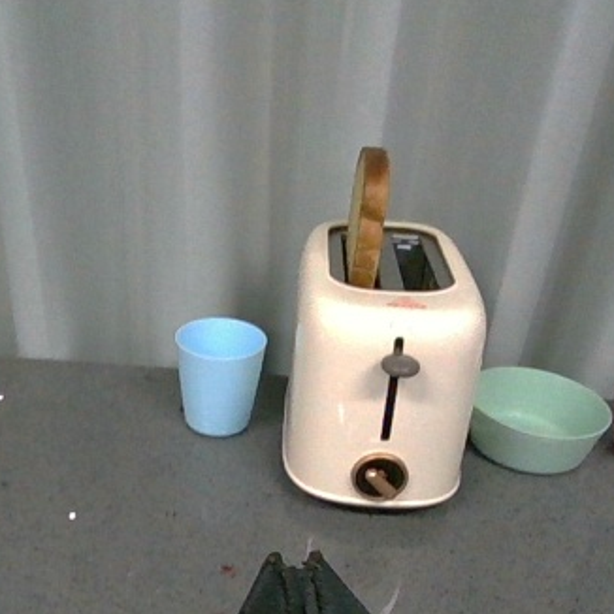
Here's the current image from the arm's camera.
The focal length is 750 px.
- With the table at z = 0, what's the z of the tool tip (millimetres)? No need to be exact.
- The tips are 280 millimeters up.
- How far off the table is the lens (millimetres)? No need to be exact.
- It's 350 millimeters up.
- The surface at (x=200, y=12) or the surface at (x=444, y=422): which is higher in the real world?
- It's the surface at (x=200, y=12).
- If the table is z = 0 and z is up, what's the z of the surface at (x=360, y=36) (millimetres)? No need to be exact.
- Its height is 311 millimeters.
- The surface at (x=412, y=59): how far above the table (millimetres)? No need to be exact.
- Its height is 294 millimeters.
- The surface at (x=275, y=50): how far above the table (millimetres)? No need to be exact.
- Its height is 295 millimeters.
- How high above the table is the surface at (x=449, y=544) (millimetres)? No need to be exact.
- It's 0 millimeters up.
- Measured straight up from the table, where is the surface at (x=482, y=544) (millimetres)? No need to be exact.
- It's 0 millimeters up.
